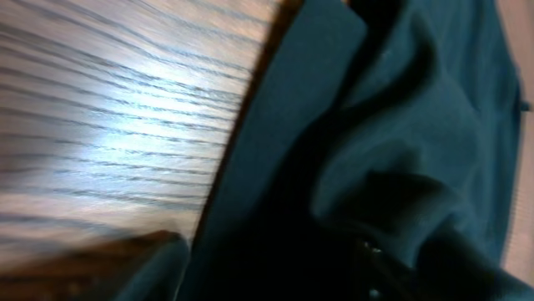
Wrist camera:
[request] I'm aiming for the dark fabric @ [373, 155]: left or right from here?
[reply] From what I can see, right.
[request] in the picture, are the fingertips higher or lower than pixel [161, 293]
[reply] The fingertips are higher in the picture.
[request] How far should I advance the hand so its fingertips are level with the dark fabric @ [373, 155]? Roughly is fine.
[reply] 6 centimetres.
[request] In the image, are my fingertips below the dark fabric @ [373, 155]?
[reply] Yes.
